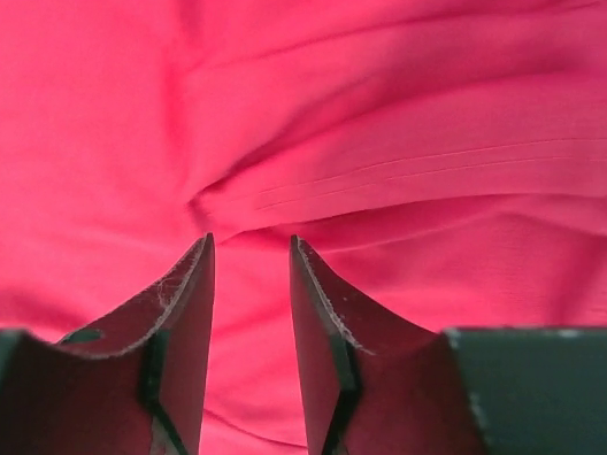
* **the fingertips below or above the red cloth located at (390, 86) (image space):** below
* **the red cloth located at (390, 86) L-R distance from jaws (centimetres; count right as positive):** +5.1
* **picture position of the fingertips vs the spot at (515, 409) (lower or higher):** higher
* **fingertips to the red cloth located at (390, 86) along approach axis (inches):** 2.1
